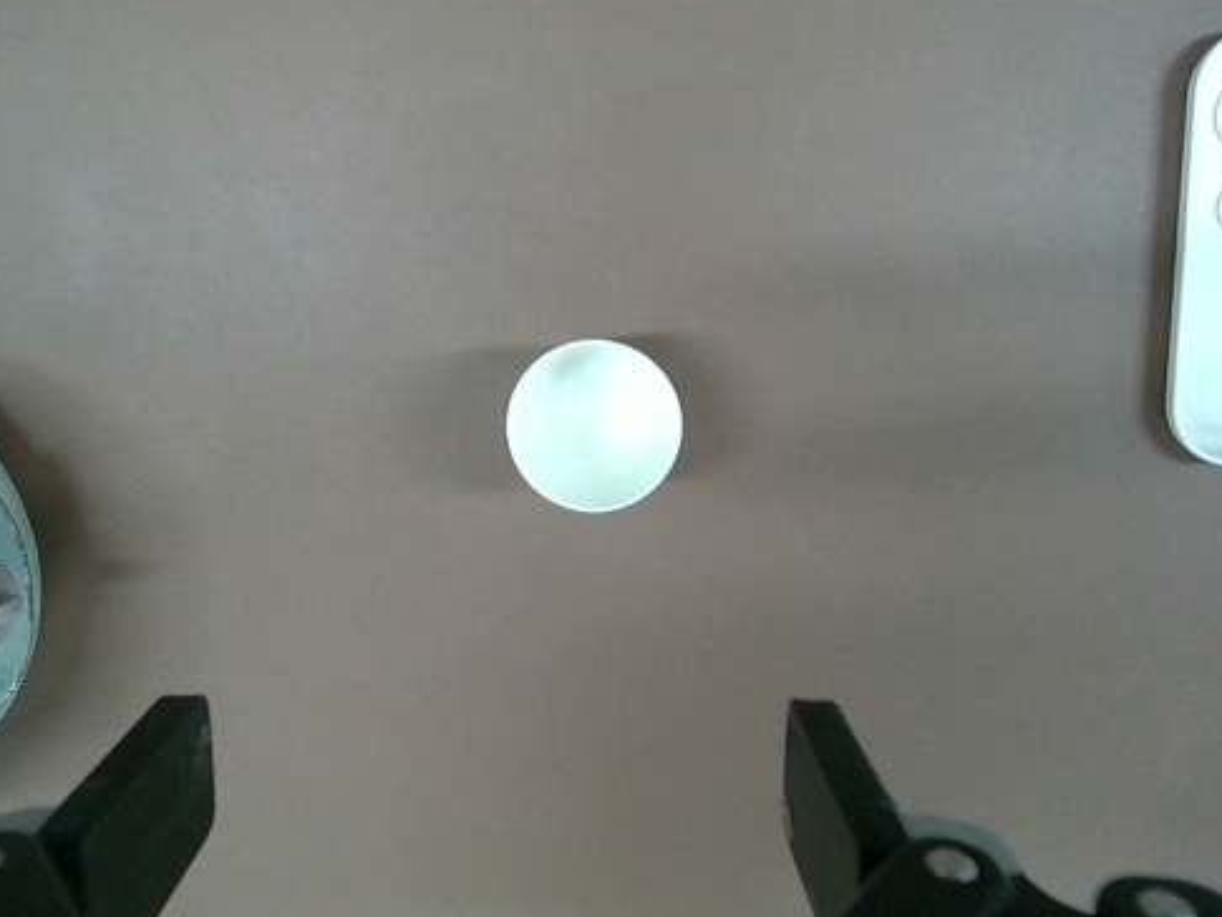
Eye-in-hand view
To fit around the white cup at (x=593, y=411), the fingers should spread 8 cm.
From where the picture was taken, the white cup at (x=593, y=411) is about 43 cm away.
